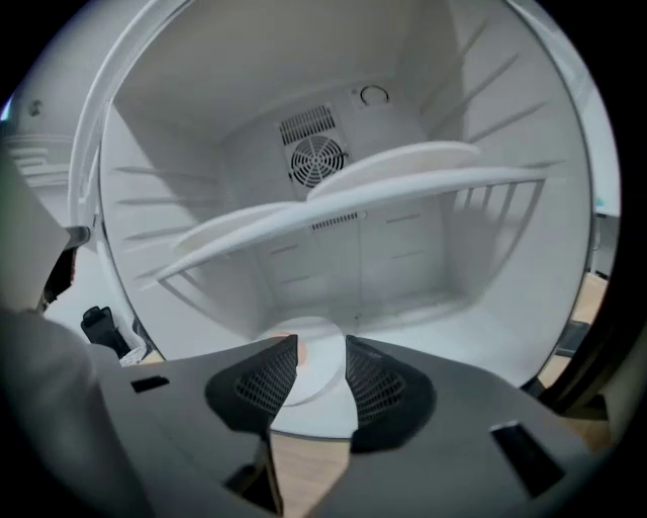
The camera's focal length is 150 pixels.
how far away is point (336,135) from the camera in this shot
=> 196 mm or so.
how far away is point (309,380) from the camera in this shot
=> 151 mm or so.
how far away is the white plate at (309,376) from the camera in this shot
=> 157 mm or so.
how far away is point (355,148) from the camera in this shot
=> 199 mm or so.
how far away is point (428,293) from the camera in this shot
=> 216 mm or so.
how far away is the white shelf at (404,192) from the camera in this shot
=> 63 mm or so.
